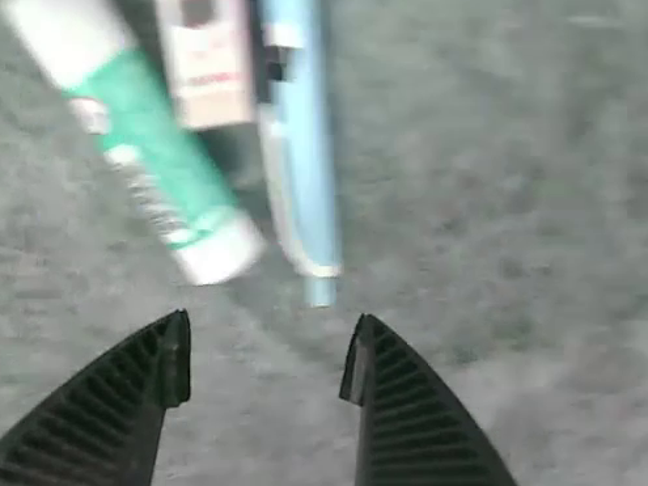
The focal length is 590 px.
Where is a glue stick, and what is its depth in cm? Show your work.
Position in the image: (139, 142)
Edges: (101, 147), (168, 101)
Apparent span = sqrt((168 - 101)^2 + (147 - 101)^2) = 81 px
Actual span: about 2.0 cm
Distance = focal length * actual span / apparent span = 590 * 2.0 / 81 = 14.6 cm
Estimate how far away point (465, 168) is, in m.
0.164
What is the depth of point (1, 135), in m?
0.157
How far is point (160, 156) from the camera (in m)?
0.147
